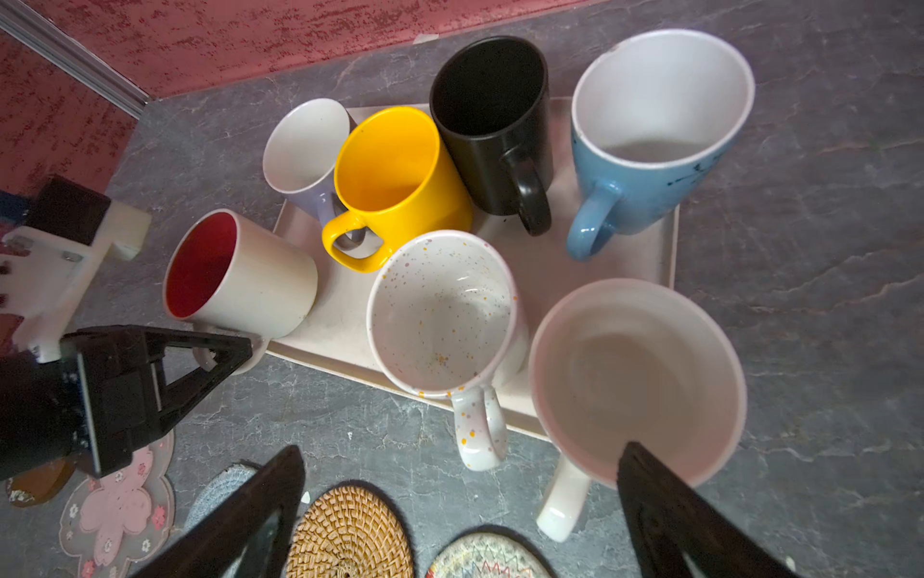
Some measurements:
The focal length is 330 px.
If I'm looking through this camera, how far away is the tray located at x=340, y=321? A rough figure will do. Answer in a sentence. From the lens, the tray located at x=340, y=321 is about 0.31 m away.
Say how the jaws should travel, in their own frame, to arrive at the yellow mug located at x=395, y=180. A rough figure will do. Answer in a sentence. The fingertips will meet the yellow mug located at x=395, y=180 after a gripper-frame move of 0.05 m to the left, 0.03 m up and 0.22 m forward.
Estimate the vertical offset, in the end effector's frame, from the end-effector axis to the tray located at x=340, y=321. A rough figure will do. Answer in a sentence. The up/down offset of the tray located at x=340, y=321 from the tool axis, in the gripper's own frame, is 0.08 m down.
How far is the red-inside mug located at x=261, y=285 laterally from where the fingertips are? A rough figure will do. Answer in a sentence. With respect to the gripper tips, the lateral displacement of the red-inside mug located at x=261, y=285 is 0.15 m to the left.
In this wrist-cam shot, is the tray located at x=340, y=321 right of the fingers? No
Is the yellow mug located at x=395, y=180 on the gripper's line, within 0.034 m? No
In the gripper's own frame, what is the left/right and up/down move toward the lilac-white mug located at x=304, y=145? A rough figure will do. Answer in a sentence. Aligning the claw with the lilac-white mug located at x=304, y=145 in the tool frame takes 0.14 m to the left and 0.06 m up.
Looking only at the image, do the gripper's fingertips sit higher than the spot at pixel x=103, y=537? Yes.
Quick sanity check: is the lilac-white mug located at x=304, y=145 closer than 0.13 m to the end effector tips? No
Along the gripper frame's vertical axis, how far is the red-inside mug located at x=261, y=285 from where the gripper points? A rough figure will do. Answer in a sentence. The TCP, moving up or down in the gripper's frame to center on the red-inside mug located at x=261, y=285, needs to go 0.03 m down.
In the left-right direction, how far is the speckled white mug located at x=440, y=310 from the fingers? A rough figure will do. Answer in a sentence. Lining my fingers up with the speckled white mug located at x=440, y=310 takes a sideways move of 0.01 m to the left.
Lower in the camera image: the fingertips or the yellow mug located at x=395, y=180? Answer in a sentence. The fingertips are lower in the camera image.
